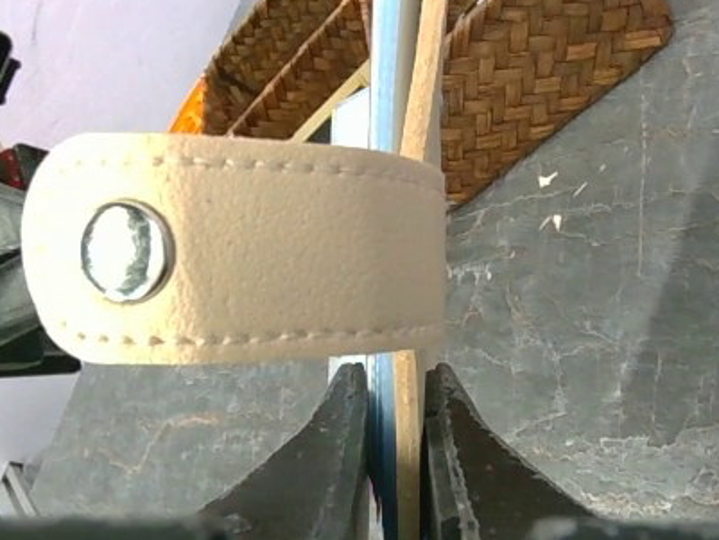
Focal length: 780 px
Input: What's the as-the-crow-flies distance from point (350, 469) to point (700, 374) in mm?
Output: 208
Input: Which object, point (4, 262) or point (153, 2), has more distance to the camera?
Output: point (153, 2)
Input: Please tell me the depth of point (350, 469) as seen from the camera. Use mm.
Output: 95
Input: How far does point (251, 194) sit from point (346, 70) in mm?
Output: 370
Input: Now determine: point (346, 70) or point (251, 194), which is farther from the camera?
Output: point (346, 70)
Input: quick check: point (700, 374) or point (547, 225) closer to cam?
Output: point (700, 374)
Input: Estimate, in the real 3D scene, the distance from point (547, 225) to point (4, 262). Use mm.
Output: 220
